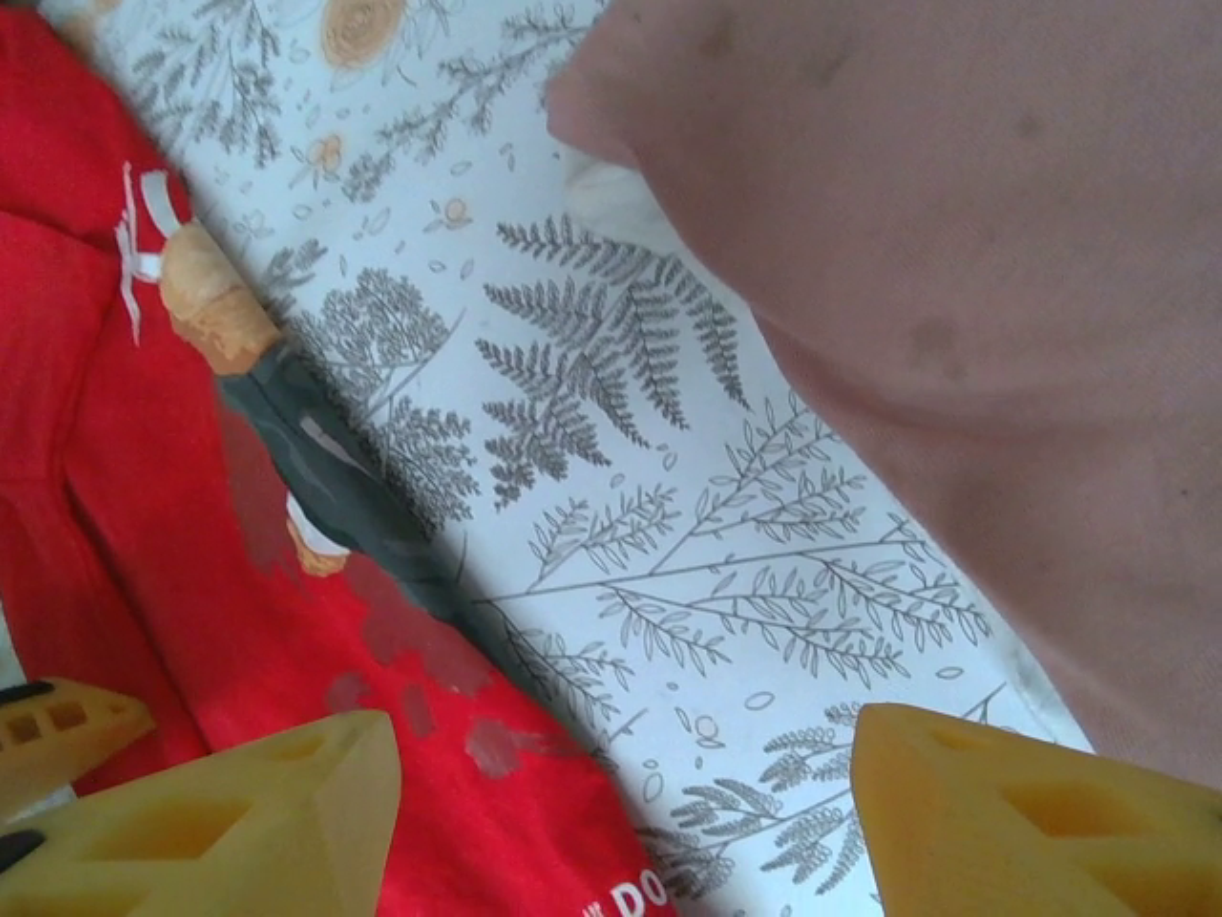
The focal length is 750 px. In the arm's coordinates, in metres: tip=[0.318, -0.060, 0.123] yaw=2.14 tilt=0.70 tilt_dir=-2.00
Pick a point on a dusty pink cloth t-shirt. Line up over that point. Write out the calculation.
Dusty pink cloth t-shirt: pixel (955, 230)
Spot straight below the gripper: (799, 645)
Error right in the image ≈ 0.043 m
Error up in the image ≈ 0.071 m
Image right, in the arm's axes = (cos(yaw), sin(yaw)) = (cos(2.14), sin(2.14)) = (-0.539, 0.842)
Image up, in the arm's axes = (-sin(yaw), cos(yaw)) = (-0.842, -0.539)
Move = error right * image right + error up * image up = 0.043 * (-0.539, 0.842) + 0.071 * (-0.842, -0.539) = (-0.083, -0.002) m
New position = tip + move = (0.318, -0.060) + (-0.083, -0.002) = (0.235, -0.062) m
Length of the move = sqrt((-0.083)^2 + (-0.002)^2) = 0.083 m
Lined up before moving (within 0.02 m)? 0.083 >= 0.02, so no
